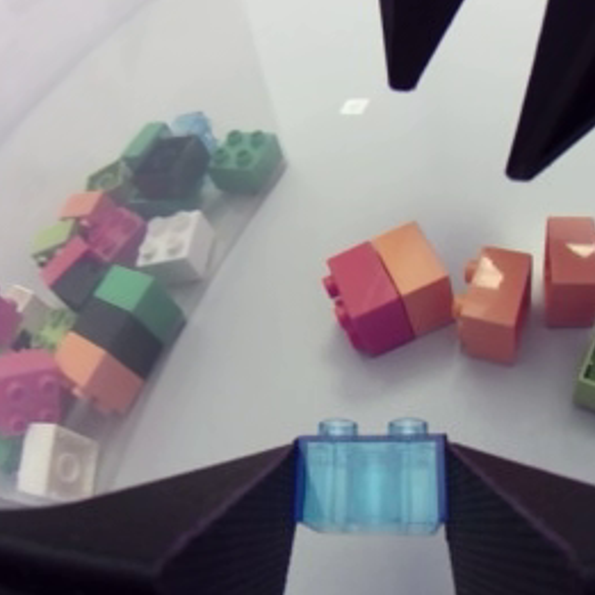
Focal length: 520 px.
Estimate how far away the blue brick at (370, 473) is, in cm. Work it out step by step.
True span: about 2.0 cm
Edges: (370, 436), (370, 532)
Apparent span = 532 - 436 = 96 px
Distance from the camera = focal length * true span / apparent span = 520 * 2.0 / 96 = 10.8 cm
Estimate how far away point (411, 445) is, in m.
0.10
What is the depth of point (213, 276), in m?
0.26
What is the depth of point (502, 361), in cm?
19.0
